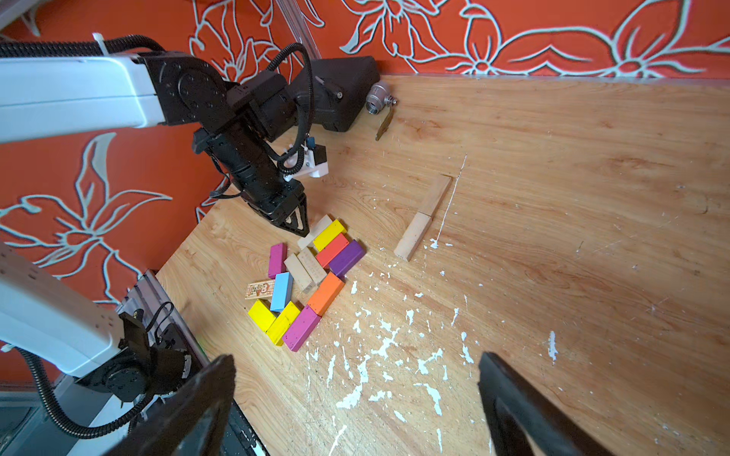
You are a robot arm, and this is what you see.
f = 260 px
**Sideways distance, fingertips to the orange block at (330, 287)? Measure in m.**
The lateral shift required before the jaws line up with the orange block at (330, 287) is 0.04 metres left.

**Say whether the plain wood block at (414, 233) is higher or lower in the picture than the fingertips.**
In the picture, the plain wood block at (414, 233) appears higher than the fingertips.

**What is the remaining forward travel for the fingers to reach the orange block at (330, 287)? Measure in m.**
Looking down the gripper's axis, the fingertips are behind the orange block at (330, 287) by 0.26 metres.

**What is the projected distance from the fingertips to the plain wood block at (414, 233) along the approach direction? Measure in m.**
The gripper's remaining advance to be level with the plain wood block at (414, 233) is 0.29 metres.

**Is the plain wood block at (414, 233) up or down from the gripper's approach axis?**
In the gripper frame, pointing straight at the plain wood block at (414, 233) requires the gripper to move down.

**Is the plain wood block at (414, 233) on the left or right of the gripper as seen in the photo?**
For alignment with the plain wood block at (414, 233), the direction of travel is right.

